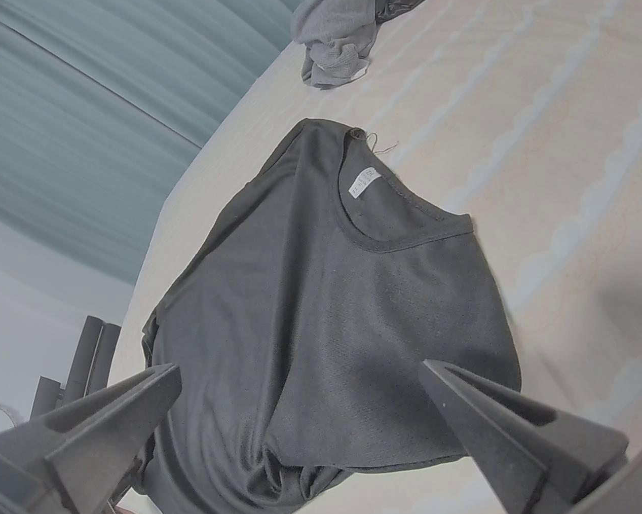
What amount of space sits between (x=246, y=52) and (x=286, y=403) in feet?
5.351

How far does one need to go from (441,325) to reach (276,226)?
226 mm

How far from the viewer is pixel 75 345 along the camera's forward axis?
168.0 centimetres

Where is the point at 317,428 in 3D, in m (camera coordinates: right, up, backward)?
(0.000, -0.115, -0.160)

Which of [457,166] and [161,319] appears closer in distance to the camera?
[457,166]

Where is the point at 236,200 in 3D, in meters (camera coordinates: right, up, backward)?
(-0.129, 0.085, -0.382)

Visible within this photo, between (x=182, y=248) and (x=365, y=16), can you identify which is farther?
(x=182, y=248)

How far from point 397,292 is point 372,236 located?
0.182ft

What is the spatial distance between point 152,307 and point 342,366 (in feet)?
2.033

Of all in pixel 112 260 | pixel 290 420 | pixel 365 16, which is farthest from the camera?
pixel 112 260

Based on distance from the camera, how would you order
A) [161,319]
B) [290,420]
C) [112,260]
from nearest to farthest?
[290,420]
[161,319]
[112,260]

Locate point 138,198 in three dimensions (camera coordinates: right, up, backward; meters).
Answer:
(-1.337, 0.414, -1.626)

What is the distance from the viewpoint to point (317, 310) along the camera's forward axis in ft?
0.691

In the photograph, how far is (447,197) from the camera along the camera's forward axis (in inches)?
7.09

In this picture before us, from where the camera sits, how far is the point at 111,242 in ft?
5.958

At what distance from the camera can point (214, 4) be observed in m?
0.935

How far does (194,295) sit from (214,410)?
212 mm

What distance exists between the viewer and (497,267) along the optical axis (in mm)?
140

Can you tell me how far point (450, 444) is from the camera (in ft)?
0.359

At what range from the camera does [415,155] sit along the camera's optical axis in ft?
0.710

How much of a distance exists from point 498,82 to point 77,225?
2576mm

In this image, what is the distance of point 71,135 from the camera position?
113.9cm

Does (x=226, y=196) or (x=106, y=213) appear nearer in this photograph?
(x=226, y=196)
